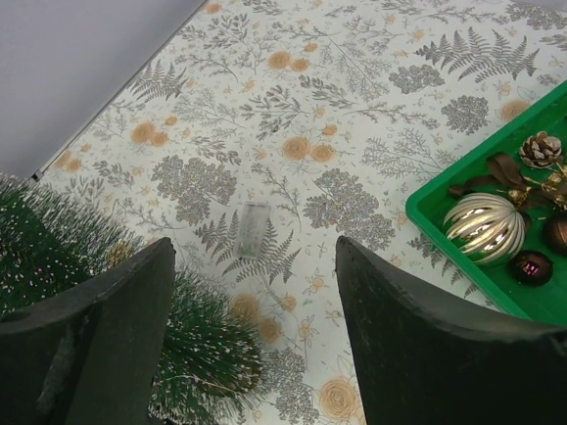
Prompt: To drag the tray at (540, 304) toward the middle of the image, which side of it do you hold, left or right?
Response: left

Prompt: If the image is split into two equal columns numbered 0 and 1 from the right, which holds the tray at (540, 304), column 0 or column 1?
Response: column 0

